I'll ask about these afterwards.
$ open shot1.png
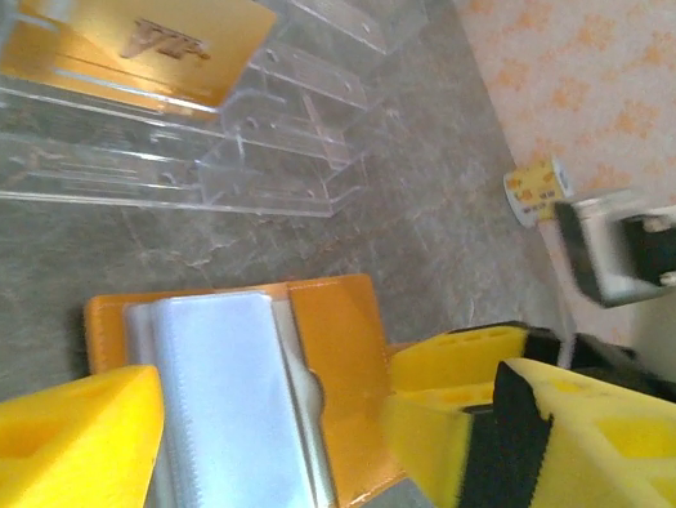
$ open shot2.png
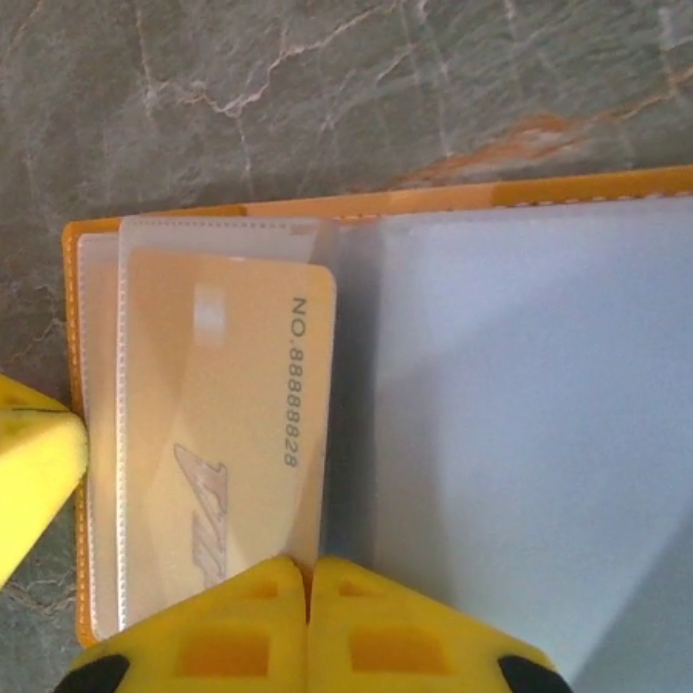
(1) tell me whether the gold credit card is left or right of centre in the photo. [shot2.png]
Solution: Left.
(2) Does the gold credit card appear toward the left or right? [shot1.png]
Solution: Left.
